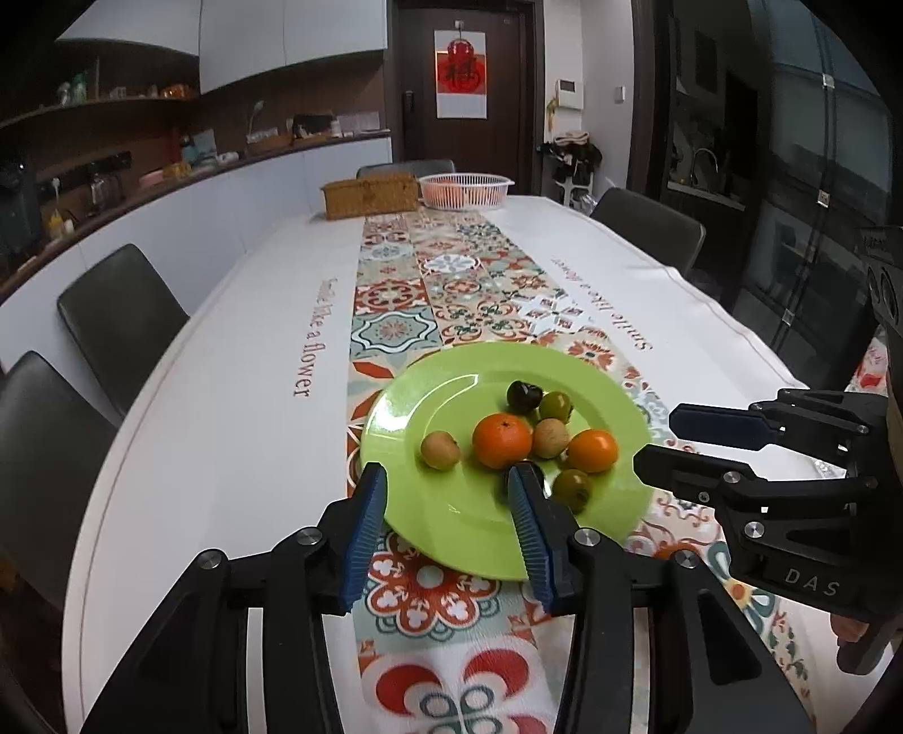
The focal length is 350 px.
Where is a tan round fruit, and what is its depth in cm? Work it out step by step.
Pixel: (441, 449)
Endpoints: (424, 437), (455, 465)
Size in pixels = sqrt((455 - 424)**2 + (465 - 437)**2) = 42 px
Actual size ~ 2.8 cm
Distance = focal length * actual size / size in pixels = 350 * 2.8 / 42 = 23.3 cm
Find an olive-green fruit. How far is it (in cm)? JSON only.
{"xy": [571, 489], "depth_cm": 19.9}
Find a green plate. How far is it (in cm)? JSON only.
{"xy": [429, 525], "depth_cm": 19.7}
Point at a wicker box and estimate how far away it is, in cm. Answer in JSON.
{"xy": [370, 195], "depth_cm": 80.9}
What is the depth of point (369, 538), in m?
0.10
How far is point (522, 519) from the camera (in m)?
0.10
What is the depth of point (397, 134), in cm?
166.6
